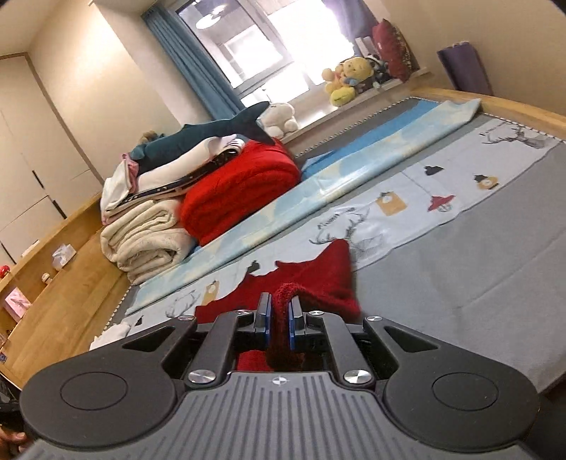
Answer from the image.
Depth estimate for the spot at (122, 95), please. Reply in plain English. The camera is separated from the spot at (122, 95) by 134.4cm.
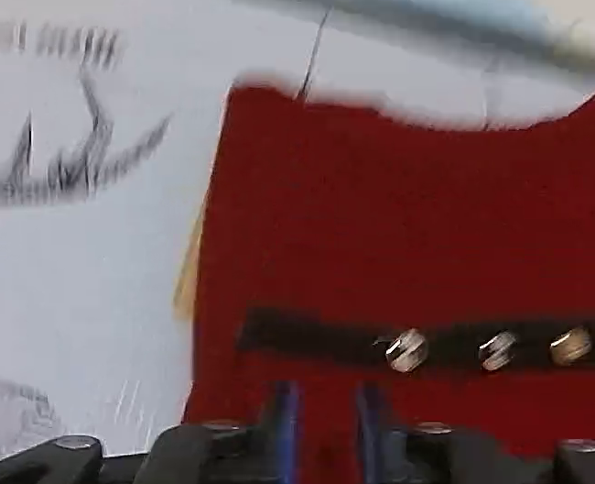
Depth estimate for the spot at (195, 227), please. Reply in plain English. The camera is separated from the spot at (195, 227) by 28.3cm.
